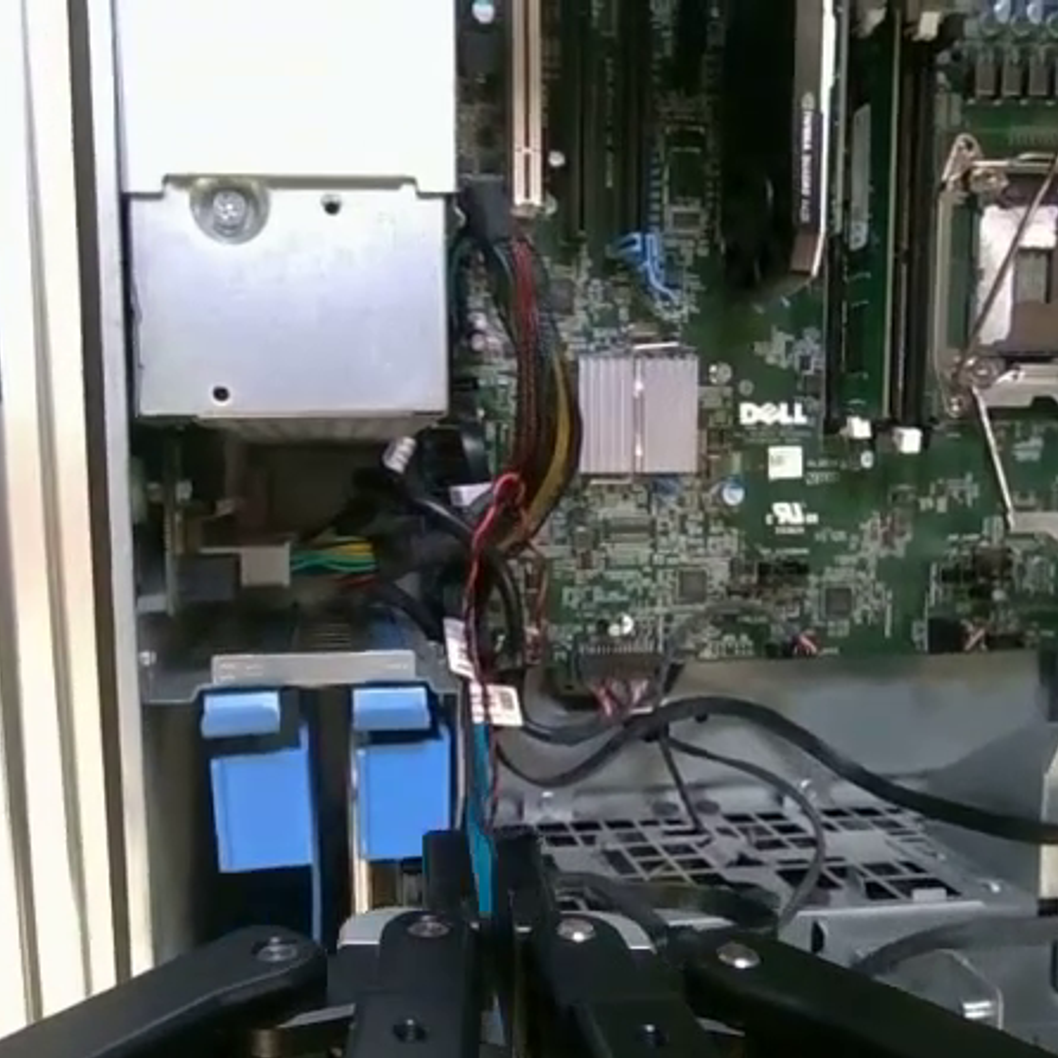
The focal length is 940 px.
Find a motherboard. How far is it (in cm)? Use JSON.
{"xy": [715, 511], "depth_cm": 34.7}
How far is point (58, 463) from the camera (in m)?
0.348
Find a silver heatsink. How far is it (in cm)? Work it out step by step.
Location: (634, 413)
Edges: (638, 354), (638, 475)
Apparent span = 475 - 354 = 121 px
Actual span: about 4.3 cm
Distance = focal length * actual span / apparent span = 940 * 4.3 / 121 = 33.4 cm
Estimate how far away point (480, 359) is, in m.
0.332
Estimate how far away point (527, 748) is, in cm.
36.0
